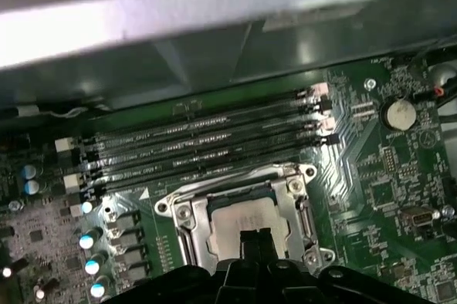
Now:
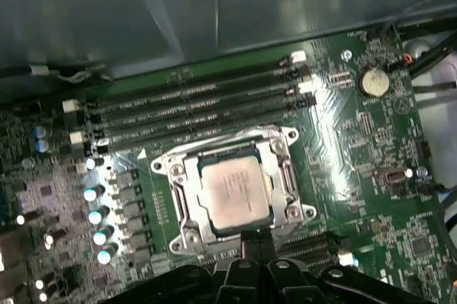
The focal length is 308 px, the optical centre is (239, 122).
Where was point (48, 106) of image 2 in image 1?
[38, 141]
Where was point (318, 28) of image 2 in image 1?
[340, 56]
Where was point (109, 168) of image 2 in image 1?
[107, 210]
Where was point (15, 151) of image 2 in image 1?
[0, 192]
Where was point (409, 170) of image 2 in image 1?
[437, 212]
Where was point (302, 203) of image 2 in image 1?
[320, 247]
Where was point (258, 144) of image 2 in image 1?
[273, 184]
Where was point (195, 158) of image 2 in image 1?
[204, 199]
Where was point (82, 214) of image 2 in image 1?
[77, 261]
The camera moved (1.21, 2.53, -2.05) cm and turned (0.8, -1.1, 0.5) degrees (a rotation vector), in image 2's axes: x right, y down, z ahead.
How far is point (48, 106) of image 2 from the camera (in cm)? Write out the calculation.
In image 1: (38, 141)
Lens distortion: small
Without the rotation = (38, 141) rotated by (-0.8, 1.1, -0.5) degrees = (46, 147)
Parallax in y = 147 - 106 = 41 px
Pixels from centre = 147 - 122 = 25 px
Depth = (focal length * move down - pixels from centre * move ahead) / parallax = (308 * 2.53 - 25 * (-2.05)) / 41 = (779.24 - (-51.25)) / 41 = 830.49 / 41 = 20.3 cm
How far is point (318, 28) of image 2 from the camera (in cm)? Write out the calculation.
In image 1: (340, 56)
Lens distortion: small
Without the rotation = (340, 56) rotated by (-0.8, 1.1, -0.5) degrees = (346, 59)
Parallax in y = 59 - 28 = 31 px
Pixels from centre = 59 - 122 = -63 px
Depth = (focal length * move down - pixels from centre * move ahead) / parallax = (308 * 2.53 - (-63) * (-2.05)) / 31 = (779.24 - 129.15) / 31 = 650.09 / 31 = 21.0 cm
